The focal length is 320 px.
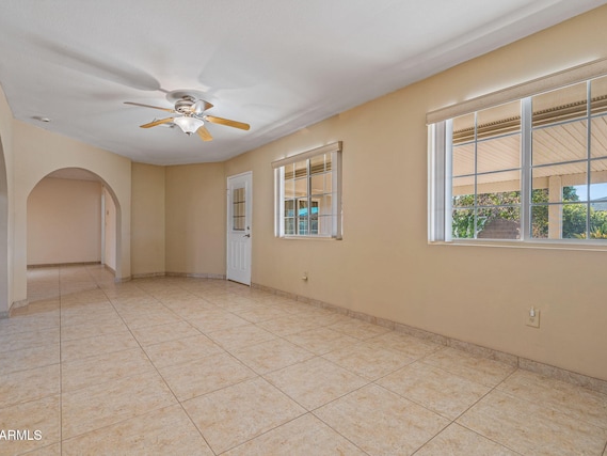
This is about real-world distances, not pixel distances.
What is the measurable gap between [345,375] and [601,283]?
6.00 ft

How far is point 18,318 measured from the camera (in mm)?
3820

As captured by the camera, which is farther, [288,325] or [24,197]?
[24,197]

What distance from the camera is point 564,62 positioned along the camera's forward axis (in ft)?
7.42

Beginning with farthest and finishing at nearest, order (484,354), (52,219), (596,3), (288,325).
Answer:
(52,219)
(288,325)
(484,354)
(596,3)

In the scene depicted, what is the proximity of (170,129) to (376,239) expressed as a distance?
3.38 m

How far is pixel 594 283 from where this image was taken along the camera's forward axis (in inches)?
83.7

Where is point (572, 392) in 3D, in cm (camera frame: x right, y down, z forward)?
(178, 109, 211)

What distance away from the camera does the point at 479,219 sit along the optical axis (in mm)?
2850

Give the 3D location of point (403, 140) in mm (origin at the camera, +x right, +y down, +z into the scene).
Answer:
(1036, -903, 3300)

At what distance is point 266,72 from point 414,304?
2684mm

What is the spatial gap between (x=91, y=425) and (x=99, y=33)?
2673 mm

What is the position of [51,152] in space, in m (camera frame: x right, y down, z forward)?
(-3.74, -1.13, 4.80)

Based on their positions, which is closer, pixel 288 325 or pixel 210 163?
pixel 288 325

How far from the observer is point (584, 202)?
2270mm

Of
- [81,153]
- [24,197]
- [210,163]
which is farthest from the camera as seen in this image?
[210,163]

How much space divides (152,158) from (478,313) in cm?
630

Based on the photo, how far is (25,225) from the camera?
14.6ft

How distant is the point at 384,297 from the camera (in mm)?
3494

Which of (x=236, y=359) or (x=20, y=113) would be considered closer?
(x=236, y=359)

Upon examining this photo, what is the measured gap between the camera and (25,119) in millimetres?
4262

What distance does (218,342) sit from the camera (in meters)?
3.06

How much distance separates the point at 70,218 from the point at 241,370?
8.92m
